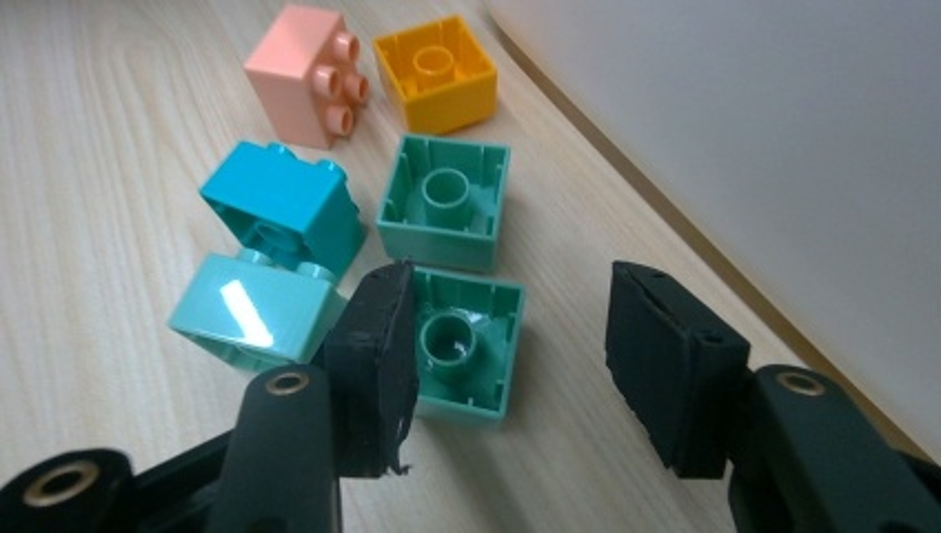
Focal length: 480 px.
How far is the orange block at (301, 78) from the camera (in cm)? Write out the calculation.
Real size ≈ 3.5 cm
Endpoints: (261, 98), (359, 51)
Size in pixels = √((359 - 261)² + (98 - 51)²) = 109 px
Depth = focal length · real size / size in pixels = 480 · 3.5 / 109 = 15.4 cm
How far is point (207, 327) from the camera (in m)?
0.104
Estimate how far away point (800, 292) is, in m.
0.116
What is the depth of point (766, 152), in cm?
10.6
